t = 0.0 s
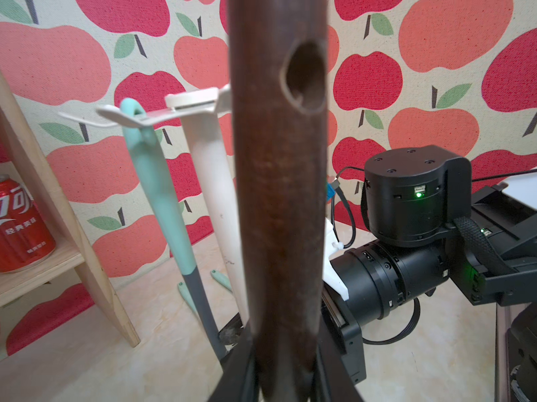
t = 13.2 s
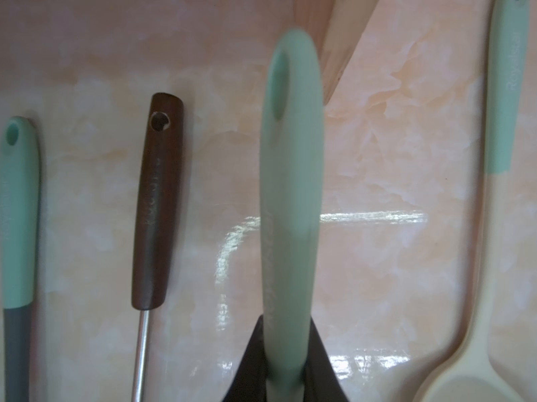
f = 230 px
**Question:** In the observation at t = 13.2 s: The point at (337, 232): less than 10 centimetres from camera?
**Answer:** nope

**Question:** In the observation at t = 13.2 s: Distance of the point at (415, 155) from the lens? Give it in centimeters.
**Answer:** 13.8

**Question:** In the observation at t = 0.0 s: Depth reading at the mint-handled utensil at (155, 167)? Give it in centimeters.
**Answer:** 13.3

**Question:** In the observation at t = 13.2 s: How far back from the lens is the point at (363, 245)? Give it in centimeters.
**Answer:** 14.2

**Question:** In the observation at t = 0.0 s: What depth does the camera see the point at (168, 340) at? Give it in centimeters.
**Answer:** 45.6

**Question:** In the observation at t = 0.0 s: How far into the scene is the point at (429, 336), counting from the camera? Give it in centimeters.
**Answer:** 38.8

